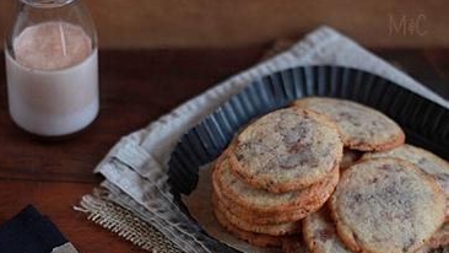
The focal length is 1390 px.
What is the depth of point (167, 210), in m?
0.961
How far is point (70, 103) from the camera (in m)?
1.004
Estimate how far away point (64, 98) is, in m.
0.998
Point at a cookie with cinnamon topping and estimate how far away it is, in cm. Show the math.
Position in the image: (286, 150)
Edges: (230, 161), (340, 139)
Span in the image = sqrt((340 - 230)^2 + (161 - 139)^2) = 112 px
Real span: about 7.5 cm
Depth = focal length * real span / span in the image = 1390 * 7.5 / 112 = 93.1 cm
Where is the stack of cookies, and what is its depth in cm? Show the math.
Position in the image: (276, 175)
Edges: (228, 230), (325, 117)
Span in the image = sqrt((325 - 228)^2 + (230 - 117)^2) = 149 px
Real span: about 9.8 cm
Depth = focal length * real span / span in the image = 1390 * 9.8 / 149 = 91.4 cm
